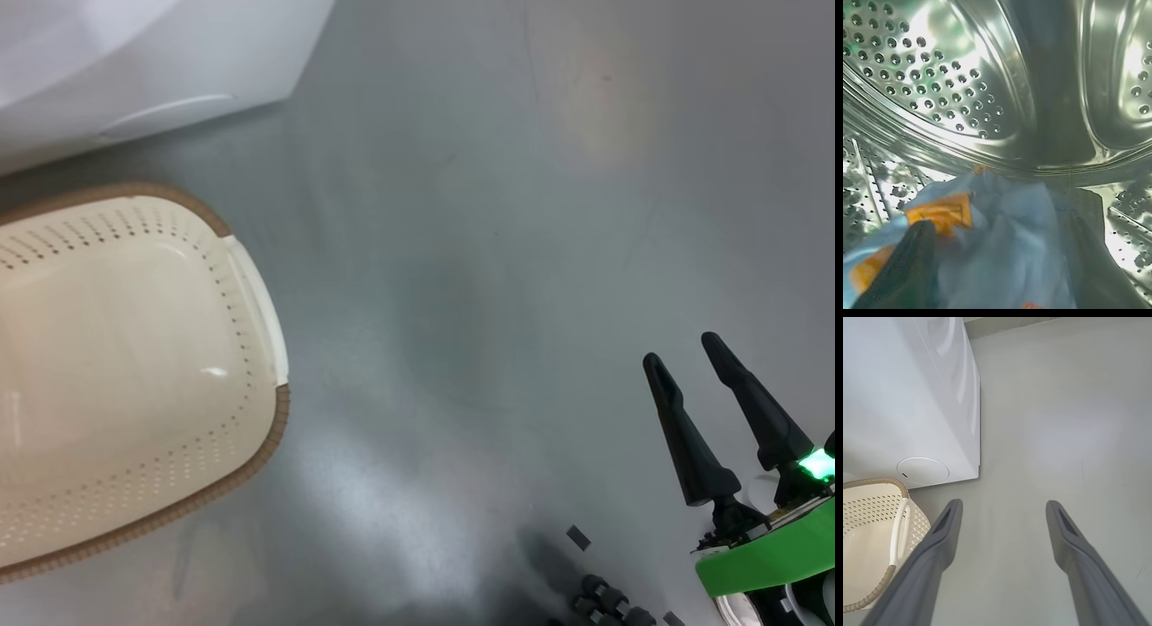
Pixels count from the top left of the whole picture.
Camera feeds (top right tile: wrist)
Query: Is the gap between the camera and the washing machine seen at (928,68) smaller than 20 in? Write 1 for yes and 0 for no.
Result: 1
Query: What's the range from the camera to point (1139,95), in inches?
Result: 11.2 in
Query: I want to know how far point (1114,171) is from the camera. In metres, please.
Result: 0.321 m
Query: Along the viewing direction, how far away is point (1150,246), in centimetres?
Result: 26.2 cm
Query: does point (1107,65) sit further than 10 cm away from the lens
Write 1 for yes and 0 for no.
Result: 1
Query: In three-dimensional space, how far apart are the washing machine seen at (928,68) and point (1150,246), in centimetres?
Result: 24.1 cm
